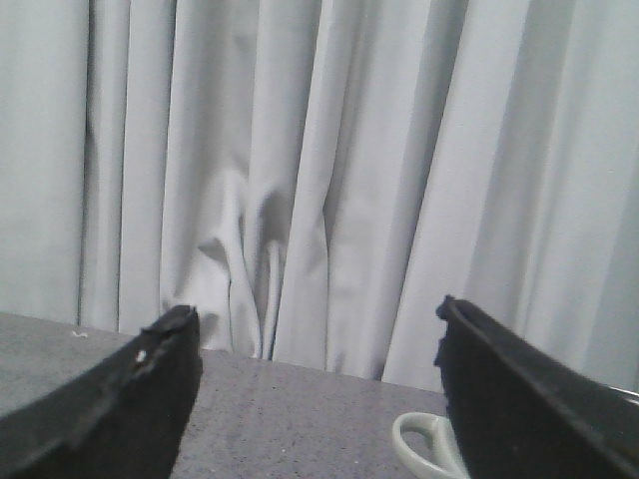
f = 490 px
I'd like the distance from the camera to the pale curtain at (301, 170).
About 65.4cm from the camera.
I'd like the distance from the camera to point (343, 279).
About 69.8cm from the camera.
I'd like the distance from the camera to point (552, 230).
About 64.6cm from the camera.
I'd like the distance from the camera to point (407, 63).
About 63.2cm from the camera.
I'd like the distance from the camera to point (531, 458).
About 7.6cm from the camera.
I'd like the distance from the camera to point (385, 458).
About 52.3cm from the camera.
